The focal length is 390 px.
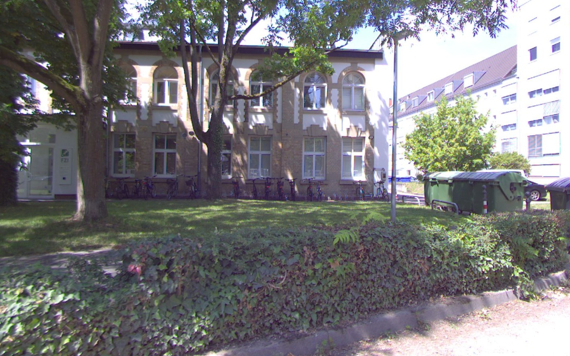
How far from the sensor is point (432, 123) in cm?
3622

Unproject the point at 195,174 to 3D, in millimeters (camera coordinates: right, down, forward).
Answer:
(-4619, -196, 20756)

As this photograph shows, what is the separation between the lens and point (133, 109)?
20.8 meters

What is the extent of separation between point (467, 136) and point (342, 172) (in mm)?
16598

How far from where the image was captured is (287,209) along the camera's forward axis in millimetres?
11704

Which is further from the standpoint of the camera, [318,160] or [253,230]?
[318,160]

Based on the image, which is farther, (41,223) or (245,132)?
(245,132)

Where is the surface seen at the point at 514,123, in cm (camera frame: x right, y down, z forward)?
(2633, -599, 4374)

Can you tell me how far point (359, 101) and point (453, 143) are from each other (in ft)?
49.1

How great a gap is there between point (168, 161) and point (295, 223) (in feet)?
61.0

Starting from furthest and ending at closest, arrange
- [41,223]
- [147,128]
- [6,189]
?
[147,128]
[6,189]
[41,223]

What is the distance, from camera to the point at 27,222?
785 centimetres

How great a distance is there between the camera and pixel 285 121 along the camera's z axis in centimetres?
2086

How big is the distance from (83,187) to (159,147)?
13.4 meters

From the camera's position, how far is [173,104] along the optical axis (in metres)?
20.8

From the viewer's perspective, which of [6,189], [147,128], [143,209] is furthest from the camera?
[147,128]

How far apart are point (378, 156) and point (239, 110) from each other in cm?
781

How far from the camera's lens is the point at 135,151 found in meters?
20.8

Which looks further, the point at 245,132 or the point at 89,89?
the point at 245,132

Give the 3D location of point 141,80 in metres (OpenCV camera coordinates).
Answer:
(-7.47, -4.90, 20.73)

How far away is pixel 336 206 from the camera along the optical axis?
41.6ft

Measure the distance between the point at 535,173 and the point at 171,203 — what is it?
134 ft

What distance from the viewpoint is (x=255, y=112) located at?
2100 centimetres
